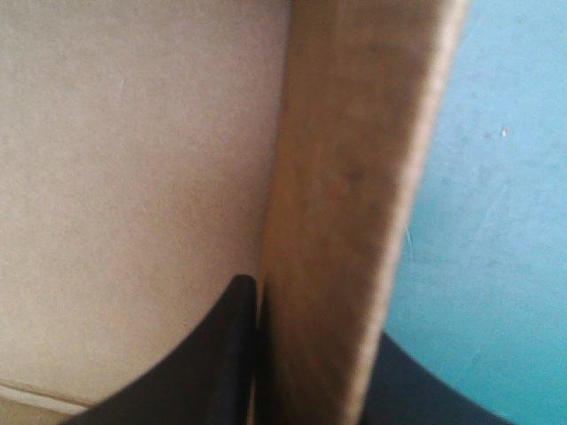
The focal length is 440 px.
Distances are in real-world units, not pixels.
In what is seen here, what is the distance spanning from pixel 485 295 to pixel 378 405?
0.115 m

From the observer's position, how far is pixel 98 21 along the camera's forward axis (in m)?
0.150

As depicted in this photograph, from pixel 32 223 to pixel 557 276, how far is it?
194 mm

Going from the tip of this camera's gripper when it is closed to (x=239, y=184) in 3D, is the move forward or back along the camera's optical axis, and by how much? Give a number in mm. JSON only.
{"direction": "forward", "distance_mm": 36}

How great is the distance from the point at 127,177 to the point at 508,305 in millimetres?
147

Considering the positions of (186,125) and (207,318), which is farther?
(186,125)

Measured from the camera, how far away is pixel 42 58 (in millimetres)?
154

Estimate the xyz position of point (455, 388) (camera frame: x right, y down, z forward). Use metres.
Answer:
(0.067, 0.076, 0.171)

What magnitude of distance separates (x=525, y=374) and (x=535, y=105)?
100mm

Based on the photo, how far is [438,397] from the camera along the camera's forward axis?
6.7cm

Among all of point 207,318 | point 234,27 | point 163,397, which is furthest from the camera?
point 234,27

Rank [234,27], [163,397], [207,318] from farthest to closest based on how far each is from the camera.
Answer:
[234,27], [207,318], [163,397]

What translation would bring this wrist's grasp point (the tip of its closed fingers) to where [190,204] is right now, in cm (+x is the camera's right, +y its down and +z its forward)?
(-3.5, -2.7, 3.9)

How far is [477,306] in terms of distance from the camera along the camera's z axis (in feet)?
0.534

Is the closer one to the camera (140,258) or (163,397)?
(163,397)

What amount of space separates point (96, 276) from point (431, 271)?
0.127m

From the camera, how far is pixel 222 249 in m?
0.164

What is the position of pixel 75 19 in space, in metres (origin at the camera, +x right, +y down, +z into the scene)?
(-0.070, -0.059, 0.150)

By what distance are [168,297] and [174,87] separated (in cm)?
7.9

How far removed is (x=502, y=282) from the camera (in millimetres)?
160

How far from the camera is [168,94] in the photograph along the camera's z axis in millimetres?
153

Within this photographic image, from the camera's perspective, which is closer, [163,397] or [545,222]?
[163,397]

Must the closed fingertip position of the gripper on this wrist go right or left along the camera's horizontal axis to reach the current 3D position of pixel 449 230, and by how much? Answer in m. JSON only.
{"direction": "right", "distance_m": 0.059}

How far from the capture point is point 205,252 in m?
0.165

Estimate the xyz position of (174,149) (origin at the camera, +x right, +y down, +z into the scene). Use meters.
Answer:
(-0.039, -0.015, 0.157)

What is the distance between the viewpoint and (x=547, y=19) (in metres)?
0.141

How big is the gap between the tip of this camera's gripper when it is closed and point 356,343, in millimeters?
61
